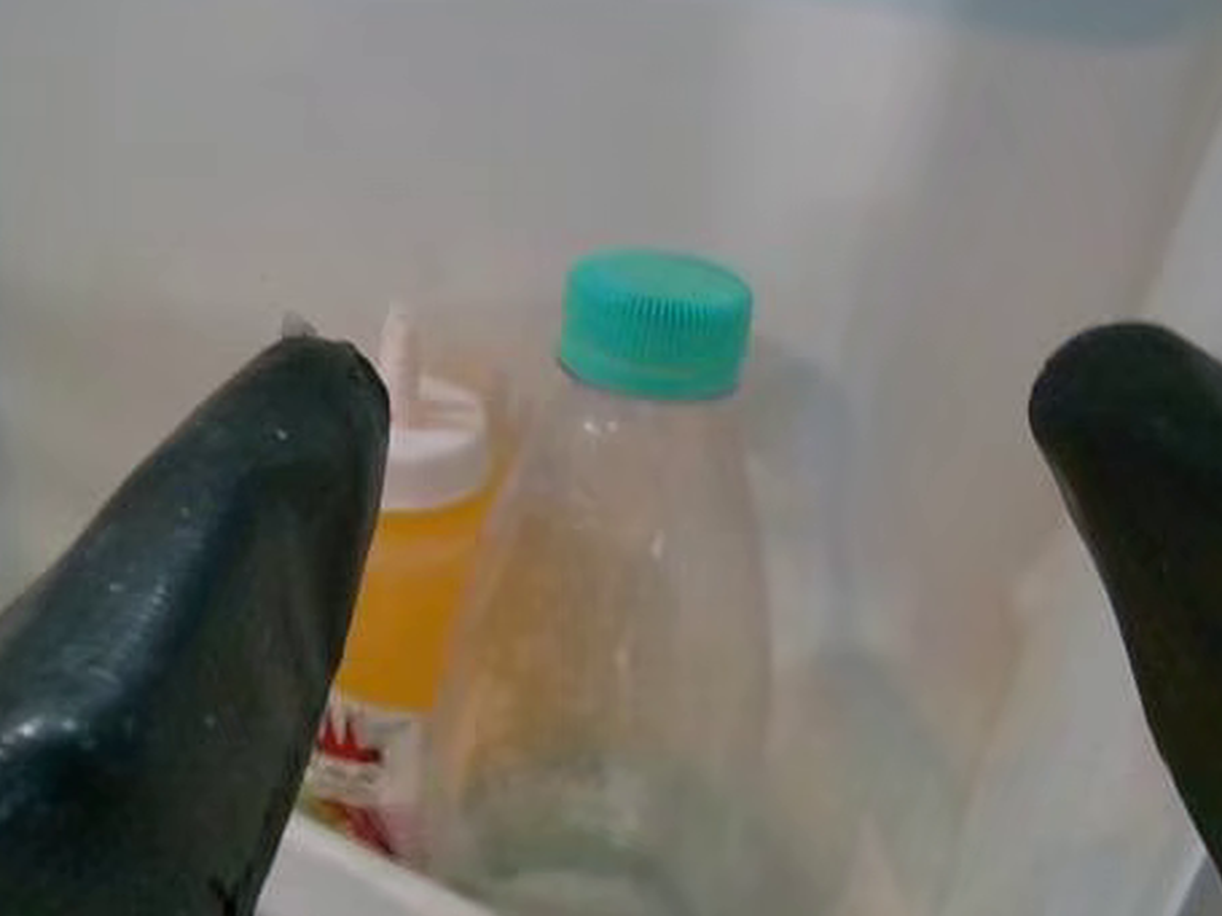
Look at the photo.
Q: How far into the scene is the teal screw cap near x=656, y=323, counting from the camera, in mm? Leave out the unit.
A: 156
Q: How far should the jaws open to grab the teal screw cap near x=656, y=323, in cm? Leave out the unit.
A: 2.8
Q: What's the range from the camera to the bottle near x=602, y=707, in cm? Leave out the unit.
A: 18.7
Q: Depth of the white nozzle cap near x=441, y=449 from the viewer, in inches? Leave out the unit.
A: 7.5
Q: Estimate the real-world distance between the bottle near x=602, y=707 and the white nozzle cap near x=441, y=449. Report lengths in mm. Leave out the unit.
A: 53
